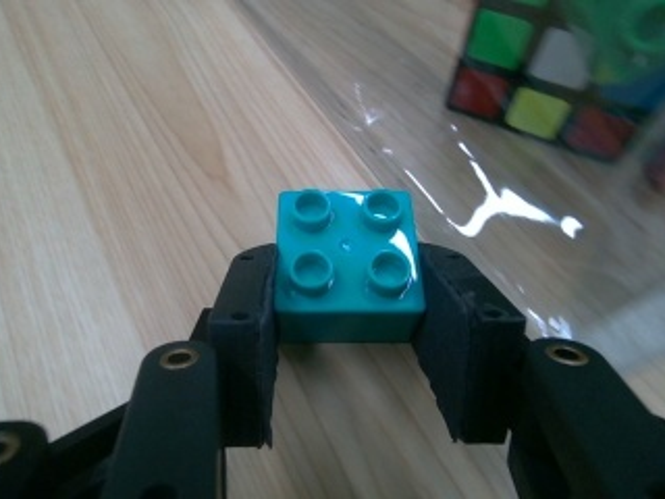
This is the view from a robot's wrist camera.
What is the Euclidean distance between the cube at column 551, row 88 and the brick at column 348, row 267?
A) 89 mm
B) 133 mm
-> A)
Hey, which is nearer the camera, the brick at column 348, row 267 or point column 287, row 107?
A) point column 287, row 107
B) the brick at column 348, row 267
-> B)
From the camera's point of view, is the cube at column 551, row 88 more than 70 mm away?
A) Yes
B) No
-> A)
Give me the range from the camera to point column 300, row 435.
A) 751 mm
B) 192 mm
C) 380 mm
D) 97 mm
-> D)
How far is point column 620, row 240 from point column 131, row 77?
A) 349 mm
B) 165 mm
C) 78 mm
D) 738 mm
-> B)
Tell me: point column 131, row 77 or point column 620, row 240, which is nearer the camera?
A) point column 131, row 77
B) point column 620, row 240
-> B)
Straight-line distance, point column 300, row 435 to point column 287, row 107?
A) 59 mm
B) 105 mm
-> B)
